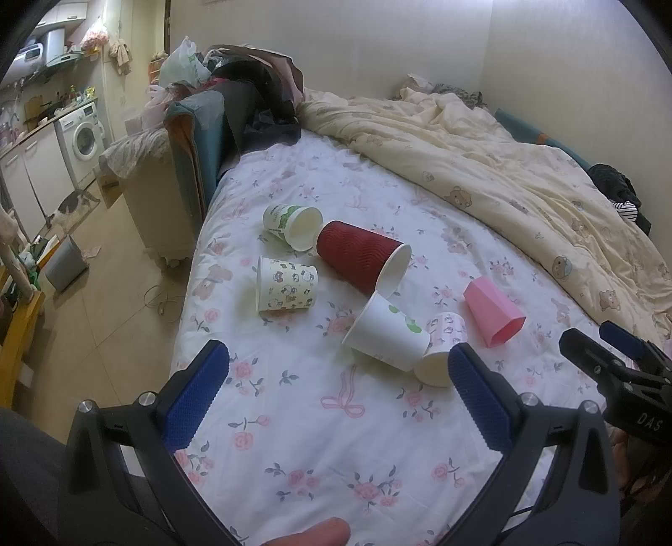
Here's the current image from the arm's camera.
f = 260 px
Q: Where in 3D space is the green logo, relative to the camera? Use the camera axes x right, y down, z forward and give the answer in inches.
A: (3.2, 2.4, 10.4)
